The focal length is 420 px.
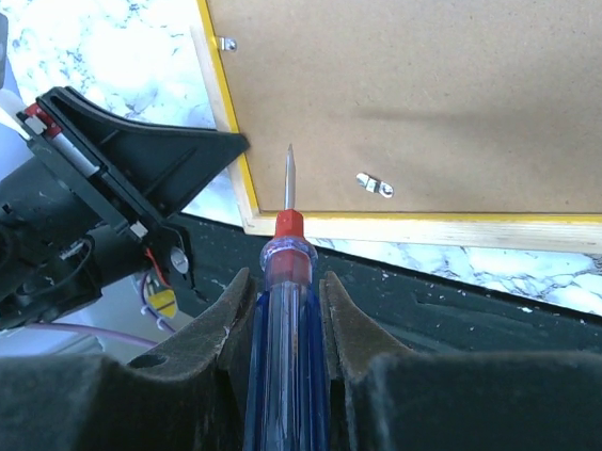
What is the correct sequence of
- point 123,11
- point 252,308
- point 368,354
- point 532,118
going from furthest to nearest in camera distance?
point 123,11 → point 532,118 → point 252,308 → point 368,354

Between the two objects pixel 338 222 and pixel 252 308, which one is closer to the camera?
pixel 252 308

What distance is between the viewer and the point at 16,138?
0.629 meters

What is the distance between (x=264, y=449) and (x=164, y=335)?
0.498 meters

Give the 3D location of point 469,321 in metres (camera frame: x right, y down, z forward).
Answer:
(0.102, 0.058, 0.249)

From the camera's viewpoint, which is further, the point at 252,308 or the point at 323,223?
the point at 323,223

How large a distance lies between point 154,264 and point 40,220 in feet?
0.736

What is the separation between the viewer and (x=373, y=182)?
0.246 m

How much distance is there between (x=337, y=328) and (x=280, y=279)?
0.038m

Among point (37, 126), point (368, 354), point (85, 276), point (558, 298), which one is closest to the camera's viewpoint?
point (368, 354)

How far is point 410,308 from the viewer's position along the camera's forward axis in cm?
27.5

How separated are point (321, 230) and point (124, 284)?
1.269ft

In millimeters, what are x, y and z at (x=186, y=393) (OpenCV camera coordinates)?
(-12, 18, 44)

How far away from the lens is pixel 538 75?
0.173 meters

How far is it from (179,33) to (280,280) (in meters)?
0.274

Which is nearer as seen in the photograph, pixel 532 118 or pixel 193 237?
pixel 532 118

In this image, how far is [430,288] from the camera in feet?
0.850

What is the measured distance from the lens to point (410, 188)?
0.759 feet

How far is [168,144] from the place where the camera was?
273 mm

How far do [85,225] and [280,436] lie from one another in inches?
9.18

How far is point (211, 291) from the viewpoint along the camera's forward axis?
1.398 feet

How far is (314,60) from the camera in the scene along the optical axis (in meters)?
0.243

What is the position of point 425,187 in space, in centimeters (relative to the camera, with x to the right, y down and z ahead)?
(6.8, -2.1, 22.5)
